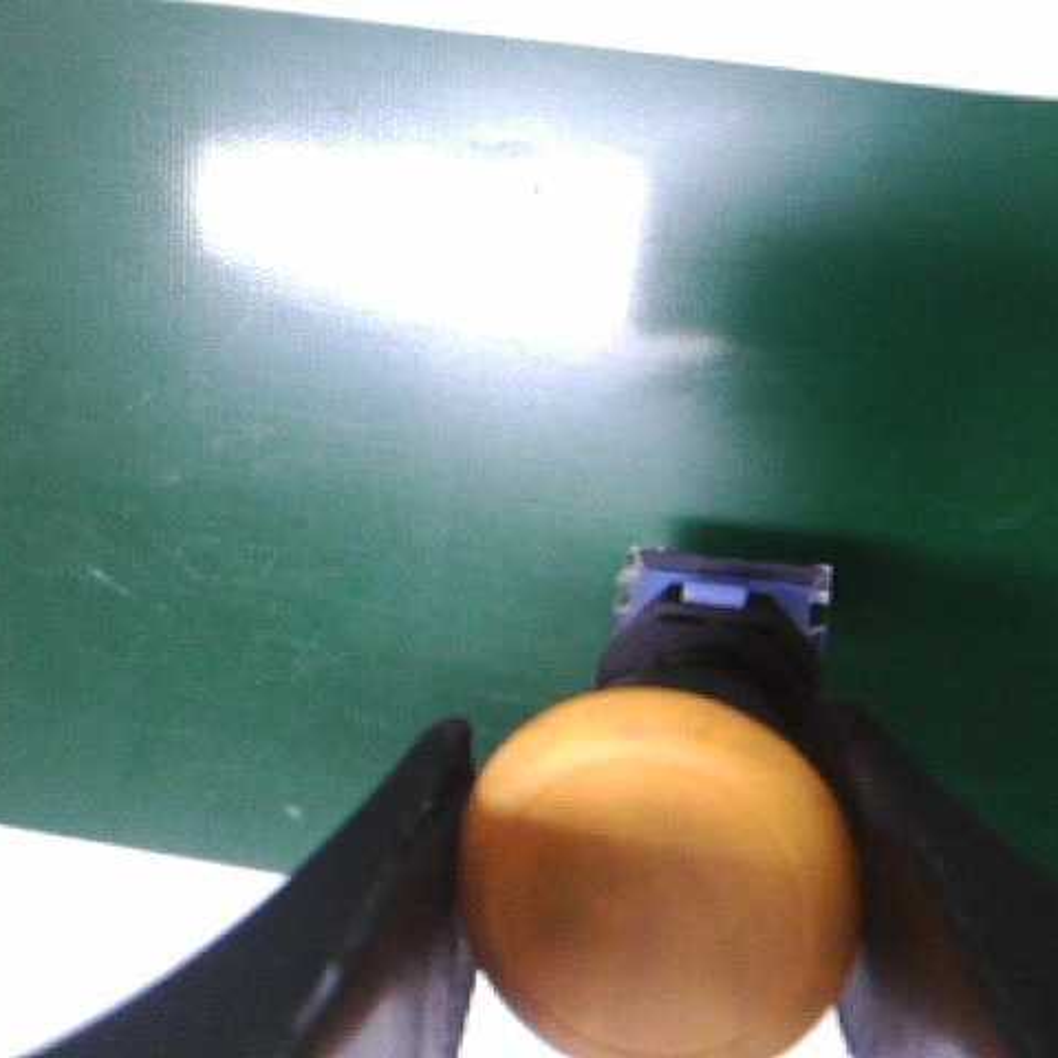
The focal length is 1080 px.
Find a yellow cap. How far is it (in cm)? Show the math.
Pixel: (660, 876)
Edge pixels: (461, 872), (856, 872)
Span in the image = 856 − 461 = 395 px
Real span ≈ 3.3 cm
Distance from the camera = focal length × real span ÷ span in the image = 1080 × 3.3 ÷ 395 = 9.0 cm
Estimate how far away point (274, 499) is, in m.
0.187
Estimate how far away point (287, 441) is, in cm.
18.5
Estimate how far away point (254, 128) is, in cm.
17.6
